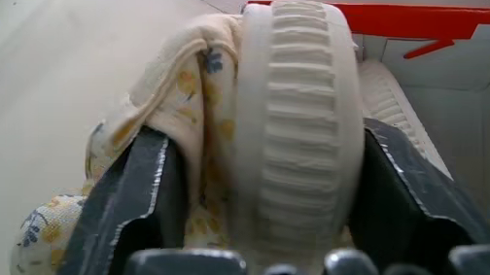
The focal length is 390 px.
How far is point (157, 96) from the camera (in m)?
0.078
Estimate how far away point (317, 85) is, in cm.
7.4
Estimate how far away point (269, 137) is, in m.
0.073
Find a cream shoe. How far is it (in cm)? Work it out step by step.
Pixel: (301, 119)
Endpoints: (233, 136), (363, 148)
Size in the image = sqrt((363 - 233)^2 + (148 - 136)^2) = 131 px
Actual size: about 2.5 cm
Depth = focal length * actual size / size in the image = 390 * 2.5 / 131 = 7.4 cm
